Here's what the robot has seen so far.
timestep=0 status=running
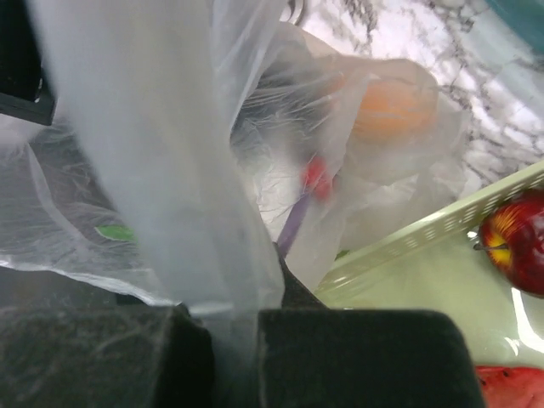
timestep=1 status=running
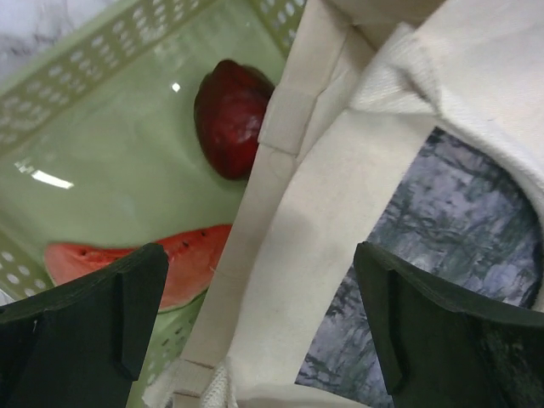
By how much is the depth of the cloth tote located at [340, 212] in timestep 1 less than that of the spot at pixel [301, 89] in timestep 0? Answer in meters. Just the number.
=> 0.039
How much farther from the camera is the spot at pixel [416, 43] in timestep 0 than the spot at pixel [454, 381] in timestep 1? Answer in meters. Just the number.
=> 0.251
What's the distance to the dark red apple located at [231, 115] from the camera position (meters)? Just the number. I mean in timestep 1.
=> 0.230
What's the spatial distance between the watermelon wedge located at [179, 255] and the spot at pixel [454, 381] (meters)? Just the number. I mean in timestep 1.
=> 0.239
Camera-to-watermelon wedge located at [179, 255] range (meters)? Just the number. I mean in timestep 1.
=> 0.279
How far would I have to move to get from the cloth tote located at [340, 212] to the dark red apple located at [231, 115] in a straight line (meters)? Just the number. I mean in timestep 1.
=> 0.104
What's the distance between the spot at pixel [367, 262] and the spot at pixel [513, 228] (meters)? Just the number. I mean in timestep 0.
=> 0.100
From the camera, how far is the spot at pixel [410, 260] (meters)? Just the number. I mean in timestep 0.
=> 0.293
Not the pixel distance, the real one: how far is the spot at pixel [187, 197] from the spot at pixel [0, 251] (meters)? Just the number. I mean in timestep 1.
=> 0.140
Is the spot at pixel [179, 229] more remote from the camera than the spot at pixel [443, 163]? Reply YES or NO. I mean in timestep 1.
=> YES
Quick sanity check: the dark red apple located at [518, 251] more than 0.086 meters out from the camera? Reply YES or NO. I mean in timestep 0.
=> YES
